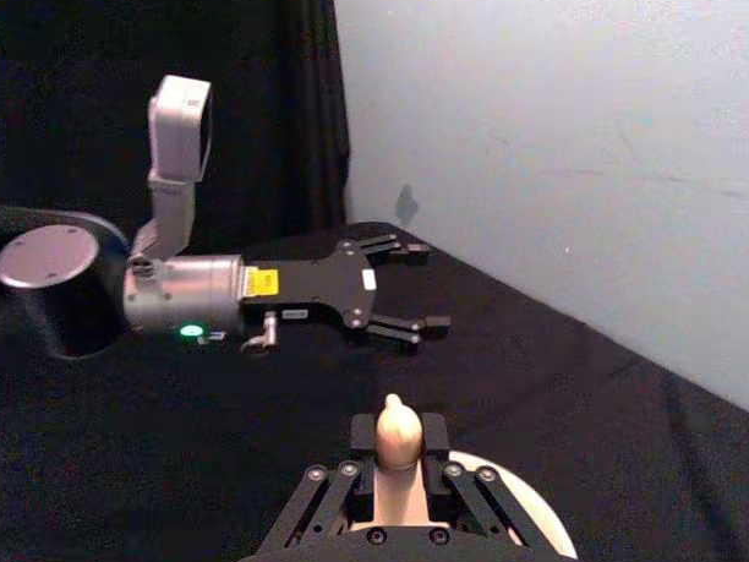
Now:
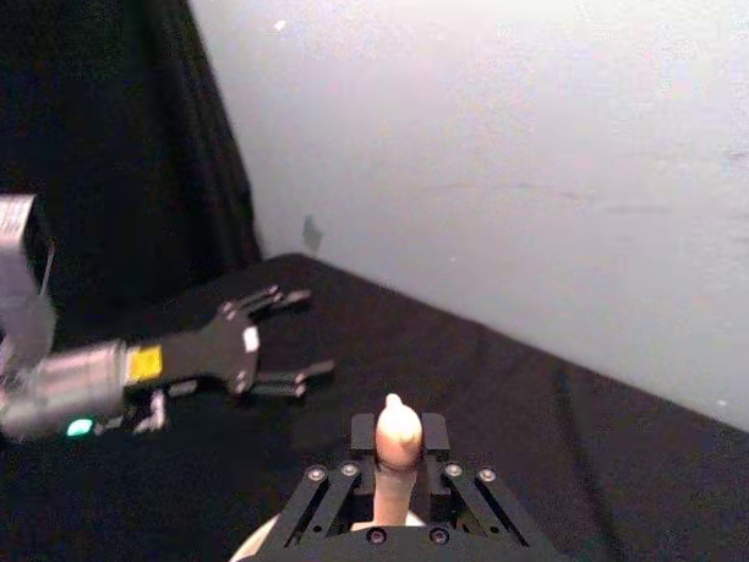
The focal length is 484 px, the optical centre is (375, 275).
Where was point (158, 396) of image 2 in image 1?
[271, 316]
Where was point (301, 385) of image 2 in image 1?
[417, 333]
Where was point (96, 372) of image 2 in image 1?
[218, 279]
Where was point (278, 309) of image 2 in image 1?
[397, 256]
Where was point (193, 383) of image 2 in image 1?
[305, 313]
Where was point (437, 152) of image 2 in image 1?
[573, 132]
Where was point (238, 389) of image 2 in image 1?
[353, 324]
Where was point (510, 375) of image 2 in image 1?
[613, 377]
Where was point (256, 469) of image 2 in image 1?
[336, 415]
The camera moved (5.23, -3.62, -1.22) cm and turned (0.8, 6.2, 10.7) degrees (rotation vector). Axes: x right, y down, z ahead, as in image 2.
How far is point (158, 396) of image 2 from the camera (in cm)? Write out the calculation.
In image 1: (271, 316)
Lens distortion: small
Corrected for the turn = (271, 316) rotated by (-0.8, -6.2, -10.7) degrees = (225, 348)
Shift in x = 225 − 158 = 67 px
Pixels from centre = 225 − 375 = -150 px
Depth = (focal length × move right − pixels from centre × move ahead) / shift = (484 × 5.23 − (-150) × (-1.22)) / 67 = (2531.32 − 183) / 67 = 2348.32 / 67 = 35.0 cm
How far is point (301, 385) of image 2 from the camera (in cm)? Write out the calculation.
In image 1: (417, 333)
Lens distortion: small
Corrected for the turn = (417, 333) rotated by (-0.8, -6.2, -10.7) degrees = (375, 336)
Shift in x = 375 − 301 = 74 px
Pixels from centre = 375 − 375 = 0 px
Depth = (focal length × move right − pixels from centre × move ahead) / shift = (484 × 5.23 − 0 × (-1.22)) / 74 = (2531.32 − 0) / 74 = 2531.32 / 74 = 34.2 cm
